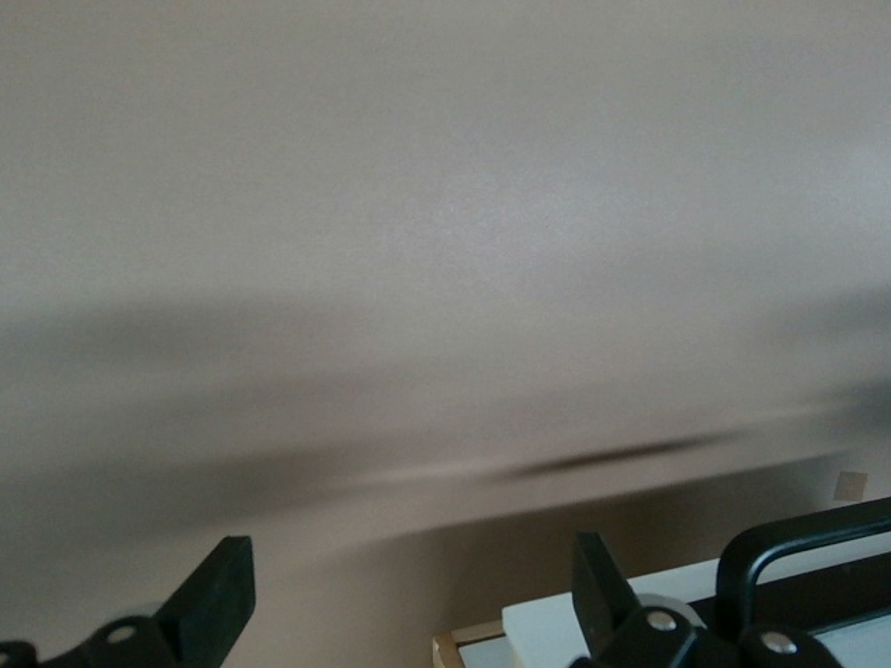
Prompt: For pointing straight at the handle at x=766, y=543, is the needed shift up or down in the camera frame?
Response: down

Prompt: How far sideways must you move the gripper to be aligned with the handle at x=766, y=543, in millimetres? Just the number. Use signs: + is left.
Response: -148

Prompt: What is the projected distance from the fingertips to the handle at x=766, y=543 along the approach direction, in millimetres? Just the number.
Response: 66

